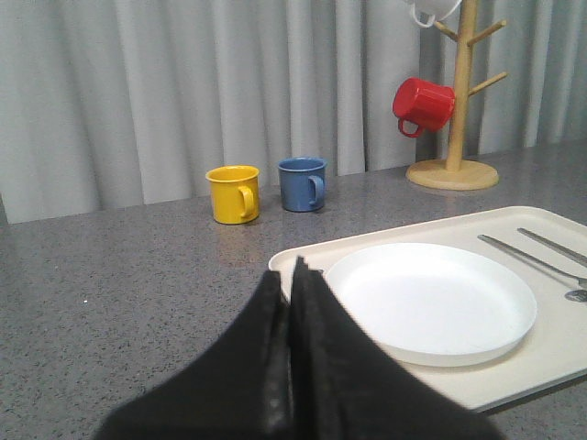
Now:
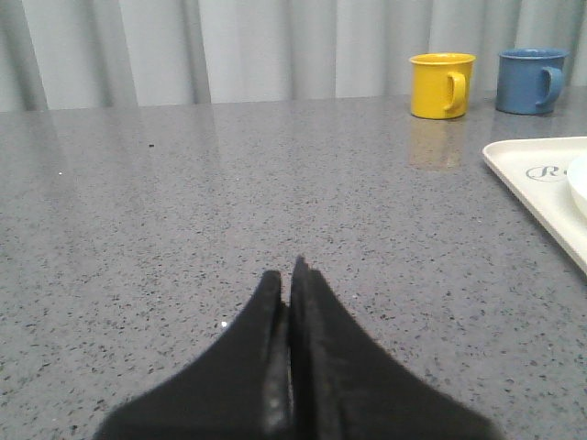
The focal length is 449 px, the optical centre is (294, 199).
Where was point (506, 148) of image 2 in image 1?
[287, 256]
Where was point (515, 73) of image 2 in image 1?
[290, 181]
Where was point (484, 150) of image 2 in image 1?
[271, 262]
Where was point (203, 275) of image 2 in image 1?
out of view
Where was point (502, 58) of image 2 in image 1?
[279, 169]
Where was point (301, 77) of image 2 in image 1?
[107, 189]
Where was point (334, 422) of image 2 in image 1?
on the gripper
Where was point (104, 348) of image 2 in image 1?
out of view
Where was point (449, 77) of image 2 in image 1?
[240, 191]
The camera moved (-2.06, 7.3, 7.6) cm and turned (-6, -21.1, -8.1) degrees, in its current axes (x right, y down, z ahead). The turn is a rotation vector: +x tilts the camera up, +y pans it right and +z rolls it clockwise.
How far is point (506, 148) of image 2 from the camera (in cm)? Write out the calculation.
Match in image 1: (287, 256)
Lens distortion: small
With the camera's turn undone = (287, 256) rotated by (6, 21.1, 8.1) degrees = (453, 221)
Shift in y = 221 - 148 = 73 px
Pixels from centre = 221 - 199 = 22 px
Depth = (focal length * move down - pixels from centre * move ahead) / shift = (449 * 7.3 - 22 * 7.6) / 73 = (3277.7 - 167.2) / 73 = 3110.5 / 73 = 42.6 cm
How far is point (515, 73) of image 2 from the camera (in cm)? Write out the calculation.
Match in image 1: (290, 181)
Lens distortion: small
With the camera's turn undone = (290, 181) rotated by (6, 21.1, 8.1) degrees = (470, 142)
Shift in y = 142 - 73 = 69 px
Pixels from centre = 142 - 199 = -57 px
Depth = (focal length * move down - pixels from centre * move ahead) / shift = (449 * 7.3 - (-57) * 7.6) / 69 = (3277.7 - (-433.2)) / 69 = 3710.9 / 69 = 53.8 cm
